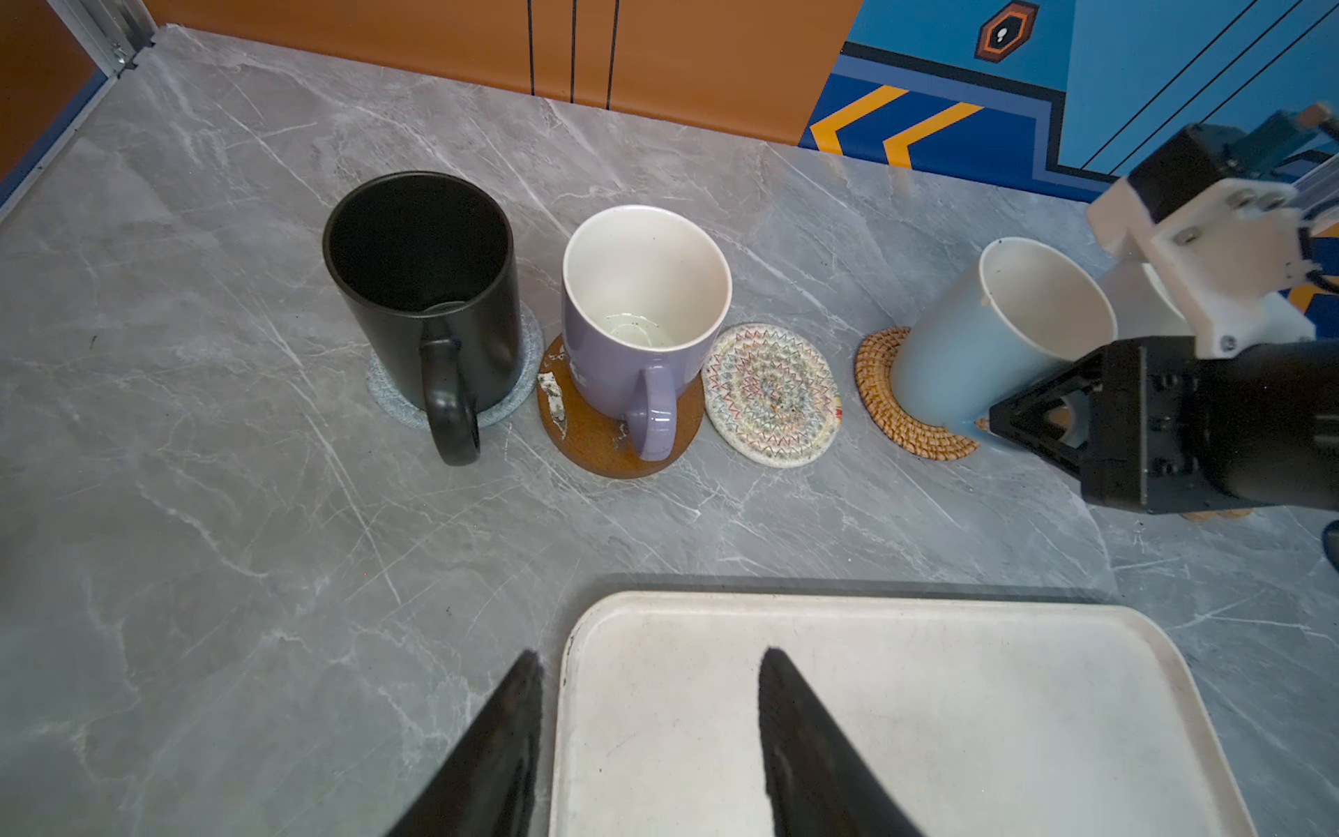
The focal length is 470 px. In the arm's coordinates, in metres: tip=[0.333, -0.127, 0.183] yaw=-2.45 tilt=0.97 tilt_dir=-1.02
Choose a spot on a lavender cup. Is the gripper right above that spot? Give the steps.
Lavender cup: pixel (644, 266)
Spot straight below the gripper: (583, 682)
Error right in the image ~ 0.020 m
Error up in the image ~ 0.206 m
Image right, in the arm's axes = (cos(yaw), sin(yaw)) = (cos(-2.45), sin(-2.45)) = (-0.770, -0.638)
Image up, in the arm's axes = (-sin(yaw), cos(yaw)) = (0.638, -0.770)
Move = error right * image right + error up * image up = 0.020 * (-0.770, -0.638) + 0.206 * (0.638, -0.770) = (0.116, -0.171) m
New position = tip + move = (0.333, -0.127) + (0.116, -0.171) = (0.449, -0.298) m
Distance to move = sqrt(0.116**2 + (-0.171)**2) = 0.207 m
Lined up (within 0.02 m)? 0.207 >= 0.02, so no
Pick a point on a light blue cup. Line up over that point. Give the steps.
Light blue cup: pixel (964, 335)
Spot straight below the gripper: (583, 682)
Error right in the image ~ 0.205 m
Error up in the image ~ 0.164 m
Image right, in the arm's axes = (cos(yaw), sin(yaw)) = (cos(-2.45), sin(-2.45)) = (-0.770, -0.638)
Image up, in the arm's axes = (-sin(yaw), cos(yaw)) = (0.638, -0.770)
Move = error right * image right + error up * image up = 0.205 * (-0.770, -0.638) + 0.164 * (0.638, -0.770) = (-0.053, -0.257) m
New position = tip + move = (0.333, -0.127) + (-0.053, -0.257) = (0.280, -0.384) m
Distance to move = sqrt((-0.053)**2 + (-0.257)**2) = 0.262 m
Lined up to begin with (within 0.02 m)? 0.262 >= 0.02, so no
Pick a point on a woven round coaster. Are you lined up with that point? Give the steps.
Woven round coaster: pixel (774, 402)
Spot straight below the gripper: (583, 682)
Error right in the image ~ 0.123 m
Error up in the image ~ 0.159 m
Image right, in the arm's axes = (cos(yaw), sin(yaw)) = (cos(-2.45), sin(-2.45)) = (-0.770, -0.638)
Image up, in the arm's axes = (-sin(yaw), cos(yaw)) = (0.638, -0.770)
Move = error right * image right + error up * image up = 0.123 * (-0.770, -0.638) + 0.159 * (0.638, -0.770) = (0.007, -0.201) m
New position = tip + move = (0.333, -0.127) + (0.007, -0.201) = (0.340, -0.328) m
Distance to move = sqrt(0.007**2 + (-0.201)**2) = 0.201 m
Lined up (within 0.02 m)? 0.201 >= 0.02, so no
